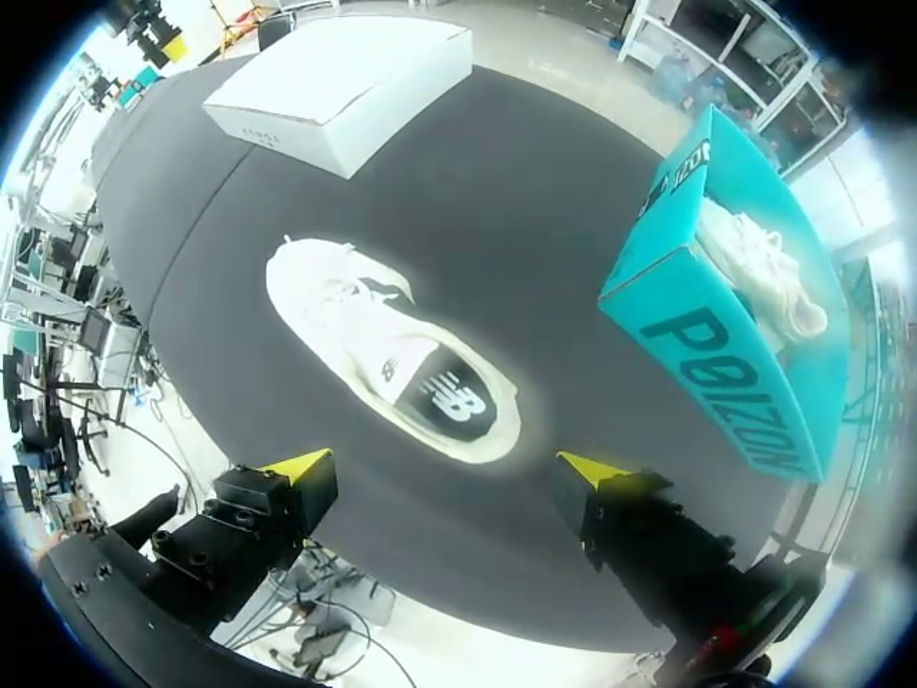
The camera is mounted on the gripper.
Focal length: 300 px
(1) Viewed from the camera, which direction does the shoe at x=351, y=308 move if it trades places with the shoebox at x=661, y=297: right or left?
Solution: right
(2) If a cloth is pulled across the picture starting from the right edge, which gets covered first: the shoe or the shoebox?
Solution: the shoebox
